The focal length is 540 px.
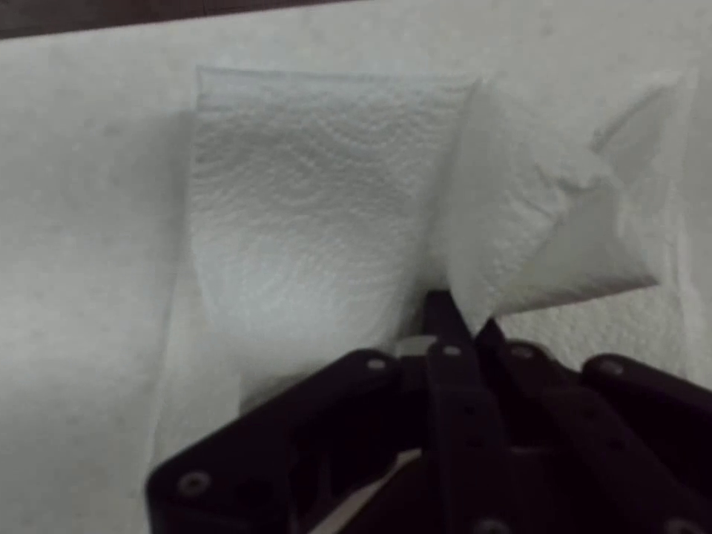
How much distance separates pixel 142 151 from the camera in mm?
142

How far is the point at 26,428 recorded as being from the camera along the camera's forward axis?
16.4 cm

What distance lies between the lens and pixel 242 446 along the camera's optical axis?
9.4 cm

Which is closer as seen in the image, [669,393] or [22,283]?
[669,393]

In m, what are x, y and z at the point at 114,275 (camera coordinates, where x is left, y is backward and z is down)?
(0.067, -0.152, 0.002)

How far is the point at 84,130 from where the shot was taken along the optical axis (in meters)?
0.138

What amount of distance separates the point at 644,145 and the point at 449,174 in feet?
0.198

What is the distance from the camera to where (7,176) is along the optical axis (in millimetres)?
139

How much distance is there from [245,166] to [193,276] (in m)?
0.035

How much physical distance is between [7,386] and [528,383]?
5.70 inches

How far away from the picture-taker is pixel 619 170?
163 millimetres

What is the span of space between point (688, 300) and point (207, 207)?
161 millimetres

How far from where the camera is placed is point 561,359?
174 millimetres

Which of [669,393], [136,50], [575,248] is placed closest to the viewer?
[669,393]

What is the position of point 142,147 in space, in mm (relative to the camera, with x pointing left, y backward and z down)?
(55, -142, -31)

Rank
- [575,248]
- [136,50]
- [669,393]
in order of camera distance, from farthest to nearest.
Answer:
[575,248] → [136,50] → [669,393]

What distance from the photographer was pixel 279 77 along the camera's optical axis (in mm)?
141

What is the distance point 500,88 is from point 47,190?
4.87 inches

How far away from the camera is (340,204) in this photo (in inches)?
6.23

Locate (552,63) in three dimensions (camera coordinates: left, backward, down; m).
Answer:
(-0.055, -0.151, -0.057)

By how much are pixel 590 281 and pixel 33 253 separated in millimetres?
156

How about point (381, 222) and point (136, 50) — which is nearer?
point (136, 50)
